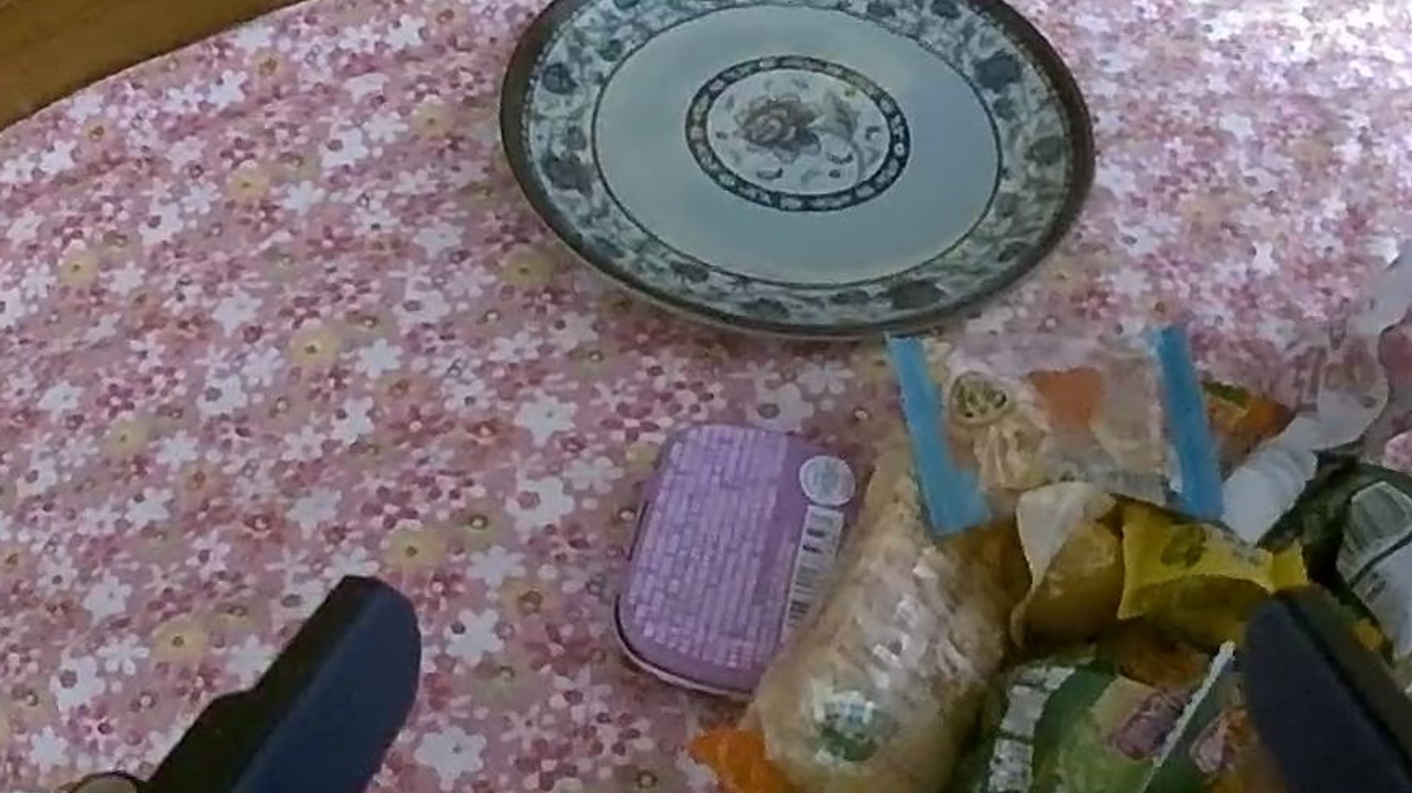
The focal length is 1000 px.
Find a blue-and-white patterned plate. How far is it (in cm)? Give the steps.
Position in the image: (771, 127)
Edges: (505, 91), (1089, 174)
Span in the image = √((1089 - 505)² + (174 - 91)²) = 590 px
Real span ≈ 17.5 cm
Distance from the camera = focal length · real span / span in the image = 1000 · 17.5 / 590 = 29.7 cm
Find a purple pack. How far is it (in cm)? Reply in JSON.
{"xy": [745, 516], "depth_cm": 20.6}
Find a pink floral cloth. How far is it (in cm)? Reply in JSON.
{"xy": [30, 458], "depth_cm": 20.4}
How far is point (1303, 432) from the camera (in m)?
0.21
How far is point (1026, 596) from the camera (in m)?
0.19
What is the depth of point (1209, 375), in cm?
26.0
